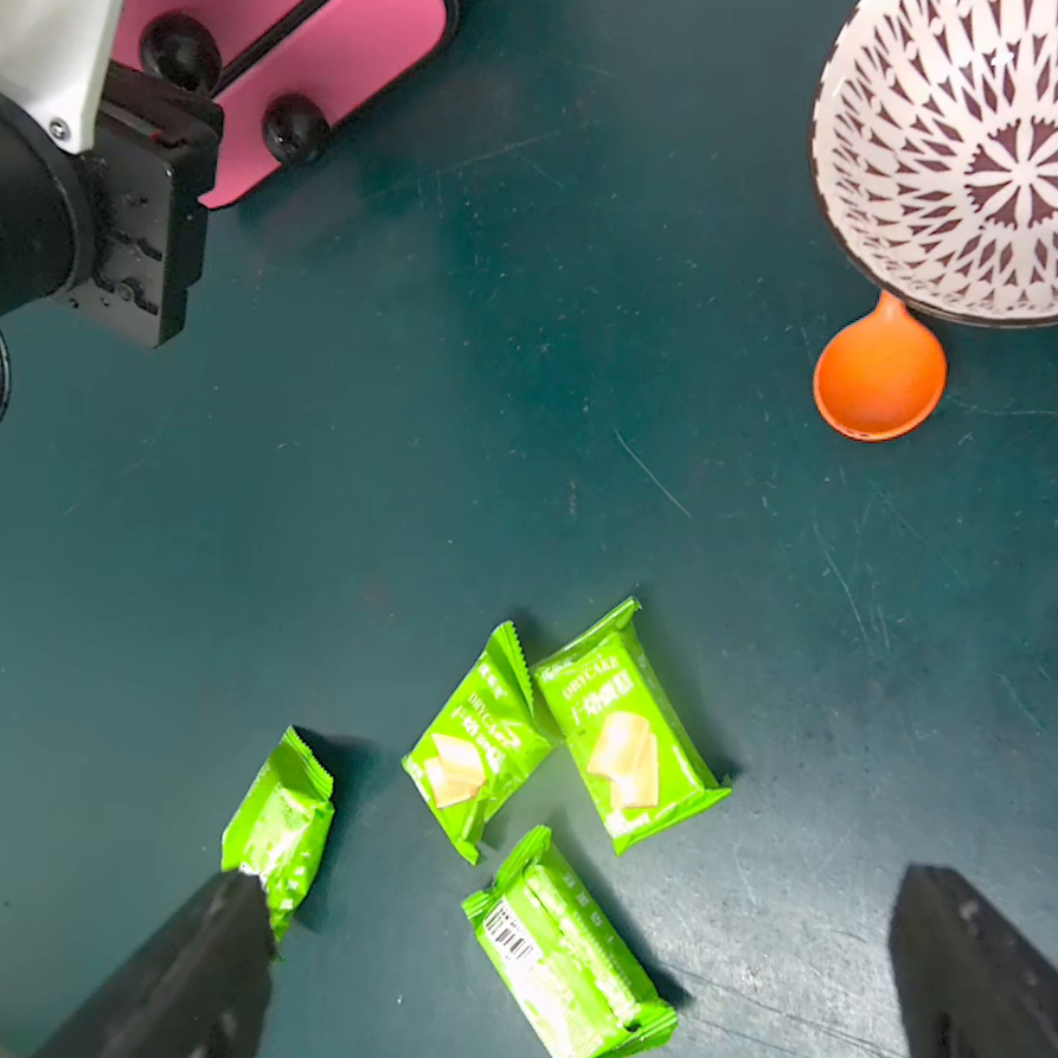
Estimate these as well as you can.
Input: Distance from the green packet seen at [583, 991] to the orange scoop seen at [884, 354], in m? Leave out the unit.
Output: 0.24
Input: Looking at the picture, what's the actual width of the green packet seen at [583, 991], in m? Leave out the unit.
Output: 0.04
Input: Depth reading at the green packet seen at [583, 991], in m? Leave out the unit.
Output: 0.29
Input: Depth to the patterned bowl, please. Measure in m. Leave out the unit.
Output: 0.24
